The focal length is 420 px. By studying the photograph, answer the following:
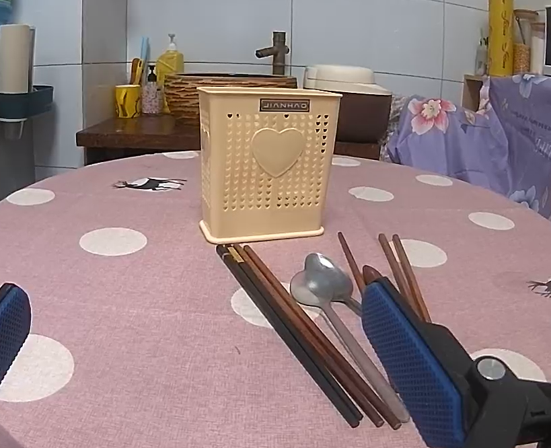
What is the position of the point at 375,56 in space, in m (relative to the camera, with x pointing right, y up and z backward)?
(0.385, 0.593, -1.401)

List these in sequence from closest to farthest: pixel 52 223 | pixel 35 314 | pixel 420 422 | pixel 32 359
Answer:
pixel 420 422 < pixel 32 359 < pixel 35 314 < pixel 52 223

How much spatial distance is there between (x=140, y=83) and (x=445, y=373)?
1.431m

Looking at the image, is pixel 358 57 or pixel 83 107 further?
pixel 358 57

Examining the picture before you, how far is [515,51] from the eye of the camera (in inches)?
47.01

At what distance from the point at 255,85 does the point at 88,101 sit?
0.486 meters

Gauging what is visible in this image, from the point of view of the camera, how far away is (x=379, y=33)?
4.492 feet

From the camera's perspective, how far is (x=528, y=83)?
103.3cm

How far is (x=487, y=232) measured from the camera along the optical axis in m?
0.498

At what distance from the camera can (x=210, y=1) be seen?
50.78 inches

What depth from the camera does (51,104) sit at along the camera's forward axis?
0.943m

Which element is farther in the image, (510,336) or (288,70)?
(288,70)

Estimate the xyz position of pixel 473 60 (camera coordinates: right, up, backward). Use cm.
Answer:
(82.0, 60.2, -142.1)

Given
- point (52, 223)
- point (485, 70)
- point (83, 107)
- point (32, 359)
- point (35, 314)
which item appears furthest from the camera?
point (485, 70)

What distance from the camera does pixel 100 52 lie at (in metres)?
1.090

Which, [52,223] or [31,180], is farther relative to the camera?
[31,180]

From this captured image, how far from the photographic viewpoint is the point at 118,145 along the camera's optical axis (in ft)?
3.277

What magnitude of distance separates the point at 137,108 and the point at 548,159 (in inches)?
50.17

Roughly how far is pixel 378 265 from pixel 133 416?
0.278 meters

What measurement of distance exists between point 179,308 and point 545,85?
1159mm

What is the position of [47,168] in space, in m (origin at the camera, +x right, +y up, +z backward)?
(-0.667, 0.152, -1.076)

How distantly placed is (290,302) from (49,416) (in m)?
0.199

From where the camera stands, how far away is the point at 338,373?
0.841 ft
